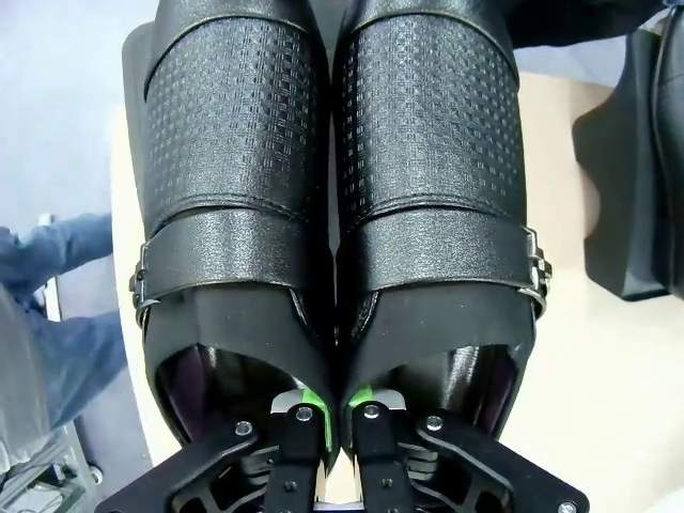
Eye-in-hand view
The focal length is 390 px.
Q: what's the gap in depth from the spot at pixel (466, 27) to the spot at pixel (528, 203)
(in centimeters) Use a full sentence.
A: Relative to the camera, the spot at pixel (528, 203) is deeper than the spot at pixel (466, 27) by 23.8 centimeters.
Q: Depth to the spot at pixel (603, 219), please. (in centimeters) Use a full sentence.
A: From where the picture was taken, the spot at pixel (603, 219) is about 31.8 centimeters away.
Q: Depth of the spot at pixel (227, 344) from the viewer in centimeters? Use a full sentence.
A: The camera's distance to the spot at pixel (227, 344) comes out to 10.0 centimeters.
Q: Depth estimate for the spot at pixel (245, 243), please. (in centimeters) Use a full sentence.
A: Along the camera's viewing axis, the spot at pixel (245, 243) is 10.5 centimeters out.
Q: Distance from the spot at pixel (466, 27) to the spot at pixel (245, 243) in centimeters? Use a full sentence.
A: A straight line from the spot at pixel (245, 243) to the spot at pixel (466, 27) would be 10.3 centimeters long.
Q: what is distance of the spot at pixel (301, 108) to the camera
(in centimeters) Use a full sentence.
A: The depth of the spot at pixel (301, 108) is 12.1 centimeters.
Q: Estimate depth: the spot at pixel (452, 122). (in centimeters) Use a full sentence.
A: The depth of the spot at pixel (452, 122) is 11.1 centimeters.
